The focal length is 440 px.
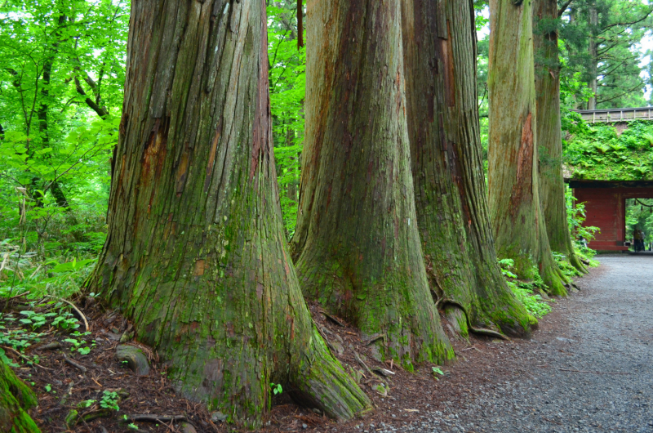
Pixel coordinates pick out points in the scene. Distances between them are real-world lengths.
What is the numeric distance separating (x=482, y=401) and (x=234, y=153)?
266cm

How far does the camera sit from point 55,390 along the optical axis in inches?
87.9

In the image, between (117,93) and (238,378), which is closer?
(238,378)

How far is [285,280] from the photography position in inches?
117

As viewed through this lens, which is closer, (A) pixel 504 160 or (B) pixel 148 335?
(B) pixel 148 335

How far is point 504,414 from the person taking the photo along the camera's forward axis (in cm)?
319

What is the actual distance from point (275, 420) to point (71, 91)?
10647 mm

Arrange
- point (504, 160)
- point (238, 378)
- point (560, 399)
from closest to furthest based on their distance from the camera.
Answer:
point (238, 378), point (560, 399), point (504, 160)

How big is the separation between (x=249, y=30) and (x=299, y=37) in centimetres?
213

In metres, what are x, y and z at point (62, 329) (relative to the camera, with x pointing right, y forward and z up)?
(-1.63, 2.70, -0.70)

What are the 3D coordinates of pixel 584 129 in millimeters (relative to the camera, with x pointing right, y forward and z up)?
(10745, 18250, 3627)

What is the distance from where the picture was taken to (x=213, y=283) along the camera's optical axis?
2721mm

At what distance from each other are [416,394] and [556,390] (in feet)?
4.11

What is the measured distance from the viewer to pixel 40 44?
330 inches

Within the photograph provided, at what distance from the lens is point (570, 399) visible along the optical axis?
137 inches

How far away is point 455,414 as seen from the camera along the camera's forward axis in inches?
124

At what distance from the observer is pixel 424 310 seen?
13.4 ft

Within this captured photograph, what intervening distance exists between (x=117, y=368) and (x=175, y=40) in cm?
204

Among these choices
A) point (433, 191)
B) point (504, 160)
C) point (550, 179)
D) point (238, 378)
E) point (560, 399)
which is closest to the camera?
point (238, 378)

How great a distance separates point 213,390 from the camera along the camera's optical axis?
2.55 meters

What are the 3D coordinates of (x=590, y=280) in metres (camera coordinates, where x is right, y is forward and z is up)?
(6.64, 10.99, -1.61)

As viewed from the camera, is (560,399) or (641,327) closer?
(560,399)

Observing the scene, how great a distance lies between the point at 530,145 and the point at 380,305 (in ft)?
21.1
